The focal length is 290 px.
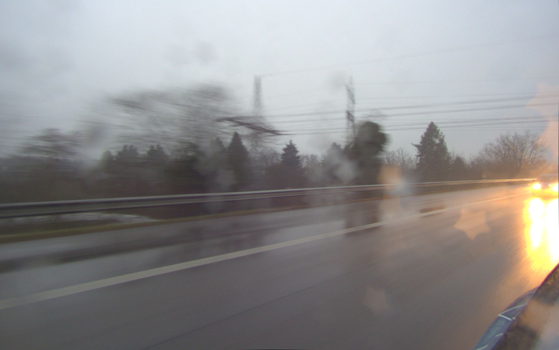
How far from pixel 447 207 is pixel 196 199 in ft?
33.5

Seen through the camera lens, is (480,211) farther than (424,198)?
No

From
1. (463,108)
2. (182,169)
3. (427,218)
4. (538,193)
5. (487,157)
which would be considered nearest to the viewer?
(427,218)

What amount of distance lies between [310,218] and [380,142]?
14315 millimetres

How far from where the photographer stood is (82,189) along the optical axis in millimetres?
11056

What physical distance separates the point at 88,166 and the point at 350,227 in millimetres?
17408

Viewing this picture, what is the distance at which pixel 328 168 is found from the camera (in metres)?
76.3

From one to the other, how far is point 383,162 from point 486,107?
54.7ft

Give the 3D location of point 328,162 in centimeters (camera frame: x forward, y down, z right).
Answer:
(7674, -226, 1391)

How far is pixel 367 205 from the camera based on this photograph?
1255 cm

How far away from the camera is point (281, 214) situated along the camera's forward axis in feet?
32.7

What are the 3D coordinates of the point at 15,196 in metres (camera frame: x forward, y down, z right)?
(9.14, 0.76, -8.22)

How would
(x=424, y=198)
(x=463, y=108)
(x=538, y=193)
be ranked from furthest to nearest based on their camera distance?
1. (x=463, y=108)
2. (x=538, y=193)
3. (x=424, y=198)

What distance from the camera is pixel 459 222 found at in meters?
8.50

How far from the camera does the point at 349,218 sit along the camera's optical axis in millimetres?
9141

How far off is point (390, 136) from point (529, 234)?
15.7 m

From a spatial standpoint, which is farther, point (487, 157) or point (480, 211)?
point (487, 157)

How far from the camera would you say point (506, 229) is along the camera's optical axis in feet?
24.9

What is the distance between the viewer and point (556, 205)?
13.2 m

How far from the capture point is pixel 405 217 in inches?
375

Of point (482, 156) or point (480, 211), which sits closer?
point (480, 211)

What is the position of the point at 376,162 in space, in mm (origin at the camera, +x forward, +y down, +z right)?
(22075, -668, 7694)

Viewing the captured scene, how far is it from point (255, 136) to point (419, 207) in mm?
9907
